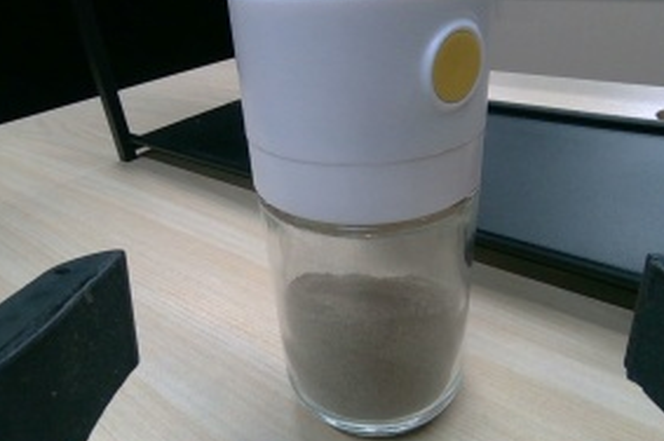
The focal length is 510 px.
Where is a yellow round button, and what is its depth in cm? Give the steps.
Location: (456, 66)
Opposite edges: (447, 102), (466, 30)
Size in the image = sqrt((466 - 447)**2 + (102 - 30)**2) = 74 px
Physical size ~ 1.4 cm
Distance = focal length * physical size / size in the image = 510 * 1.4 / 74 = 9.6 cm
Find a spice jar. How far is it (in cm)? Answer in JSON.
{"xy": [360, 38], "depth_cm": 9.8}
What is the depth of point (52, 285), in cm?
7.6
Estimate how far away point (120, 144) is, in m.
0.41
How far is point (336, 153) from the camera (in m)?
0.11
